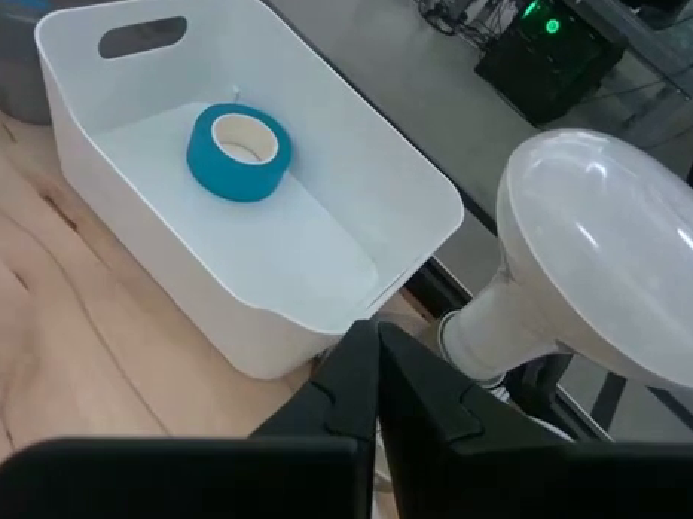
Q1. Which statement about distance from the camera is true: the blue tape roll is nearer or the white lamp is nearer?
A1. the white lamp is nearer

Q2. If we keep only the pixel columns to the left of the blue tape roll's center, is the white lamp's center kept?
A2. no

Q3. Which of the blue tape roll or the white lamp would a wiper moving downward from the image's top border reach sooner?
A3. the blue tape roll

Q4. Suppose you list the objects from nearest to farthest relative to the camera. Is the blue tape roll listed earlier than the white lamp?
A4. no

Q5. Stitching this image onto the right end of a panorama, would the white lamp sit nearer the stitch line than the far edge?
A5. no

